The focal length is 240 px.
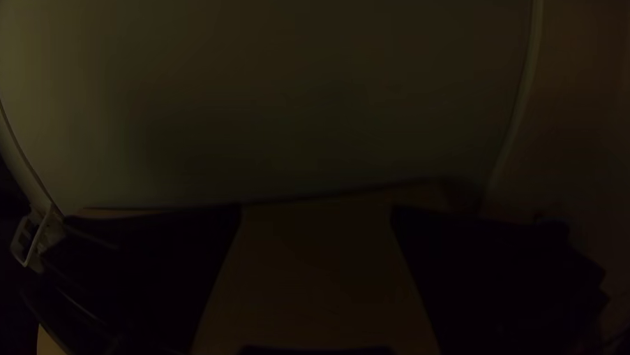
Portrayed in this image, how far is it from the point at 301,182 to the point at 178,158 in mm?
295

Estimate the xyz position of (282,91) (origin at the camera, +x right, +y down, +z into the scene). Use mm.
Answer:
(-59, -151, 405)

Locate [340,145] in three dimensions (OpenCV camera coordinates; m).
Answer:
(0.054, -0.067, 0.493)

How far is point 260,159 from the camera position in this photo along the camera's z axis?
1.658ft

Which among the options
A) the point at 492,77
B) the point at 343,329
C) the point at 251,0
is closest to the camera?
the point at 251,0

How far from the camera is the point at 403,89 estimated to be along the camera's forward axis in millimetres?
414

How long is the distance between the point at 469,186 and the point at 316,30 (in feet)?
2.038

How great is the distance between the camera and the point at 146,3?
25.4 cm

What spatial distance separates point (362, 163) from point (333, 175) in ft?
0.231

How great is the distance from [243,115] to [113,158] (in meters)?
0.421

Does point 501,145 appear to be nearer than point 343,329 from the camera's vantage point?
No

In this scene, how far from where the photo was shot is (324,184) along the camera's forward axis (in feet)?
1.856

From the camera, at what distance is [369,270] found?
0.399 m

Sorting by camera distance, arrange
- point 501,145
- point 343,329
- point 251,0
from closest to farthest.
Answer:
point 251,0
point 343,329
point 501,145

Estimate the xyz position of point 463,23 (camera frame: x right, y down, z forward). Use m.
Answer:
(0.281, -0.278, 0.314)

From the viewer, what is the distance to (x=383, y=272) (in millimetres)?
391

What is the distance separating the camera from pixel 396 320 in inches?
12.76

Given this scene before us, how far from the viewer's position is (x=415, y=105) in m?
0.438

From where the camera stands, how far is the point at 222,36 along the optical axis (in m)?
0.325

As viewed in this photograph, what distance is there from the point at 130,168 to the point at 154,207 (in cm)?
14.5

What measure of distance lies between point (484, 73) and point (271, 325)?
64.3 cm

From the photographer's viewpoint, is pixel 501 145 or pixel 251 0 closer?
pixel 251 0

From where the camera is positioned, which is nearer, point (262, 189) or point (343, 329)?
point (343, 329)
